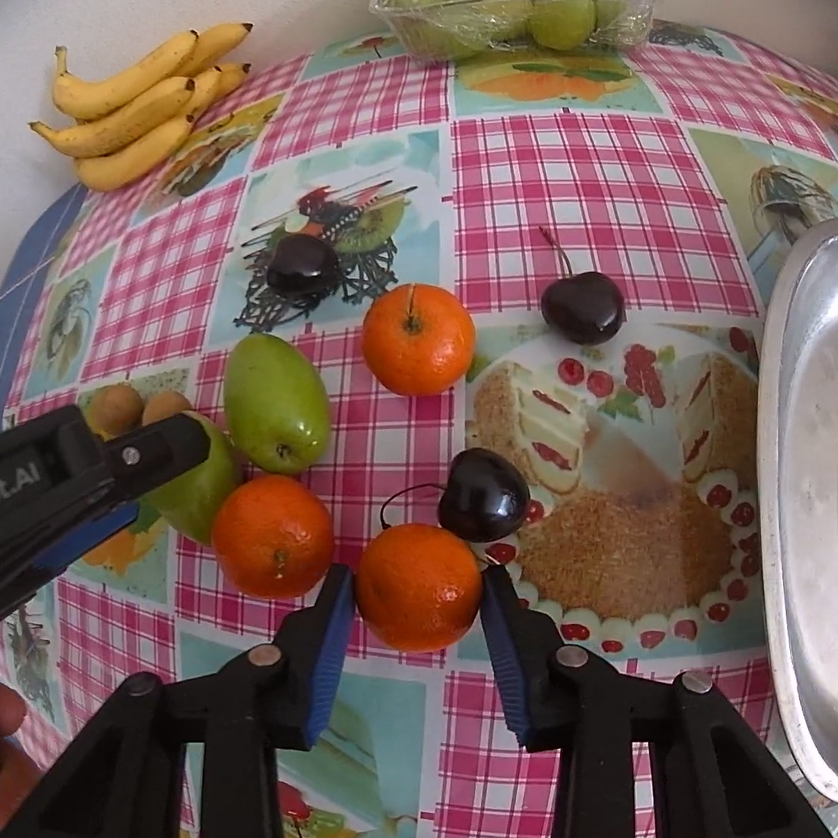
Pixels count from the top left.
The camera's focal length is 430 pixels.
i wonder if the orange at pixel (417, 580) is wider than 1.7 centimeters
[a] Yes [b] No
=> [a]
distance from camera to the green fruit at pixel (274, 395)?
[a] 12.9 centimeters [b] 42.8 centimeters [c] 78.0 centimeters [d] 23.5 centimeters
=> [a]
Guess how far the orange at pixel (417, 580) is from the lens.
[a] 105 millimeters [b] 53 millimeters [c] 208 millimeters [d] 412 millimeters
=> [a]
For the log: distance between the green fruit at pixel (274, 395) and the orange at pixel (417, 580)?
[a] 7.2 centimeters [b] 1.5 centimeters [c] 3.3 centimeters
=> [a]
